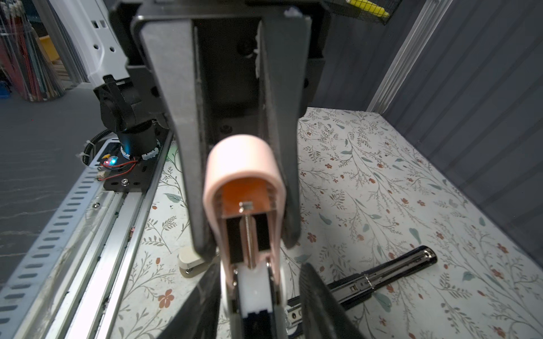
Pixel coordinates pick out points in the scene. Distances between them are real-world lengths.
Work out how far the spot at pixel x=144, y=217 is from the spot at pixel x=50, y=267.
About 11.3cm
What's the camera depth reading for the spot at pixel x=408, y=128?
About 66.6cm
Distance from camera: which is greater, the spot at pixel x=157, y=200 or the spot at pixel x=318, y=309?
The spot at pixel x=157, y=200
